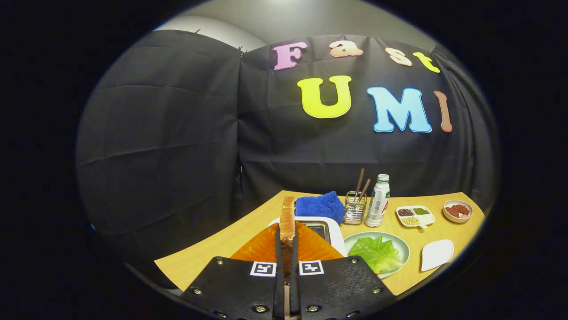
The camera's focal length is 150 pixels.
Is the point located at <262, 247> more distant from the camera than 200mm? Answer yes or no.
No.
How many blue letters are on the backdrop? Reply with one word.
One
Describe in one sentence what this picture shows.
A gripper reaches over a wooden table set with food, dishes and a bottle, in front of a dark cloth backdrop decorated with colourful letters.
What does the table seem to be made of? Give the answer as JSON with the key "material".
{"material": "wood"}
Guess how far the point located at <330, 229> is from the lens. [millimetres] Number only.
203
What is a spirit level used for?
It is used to check whether a surface is perfectly horizontal or vertical.
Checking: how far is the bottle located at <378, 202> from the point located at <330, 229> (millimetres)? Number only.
267
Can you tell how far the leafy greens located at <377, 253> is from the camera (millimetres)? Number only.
239
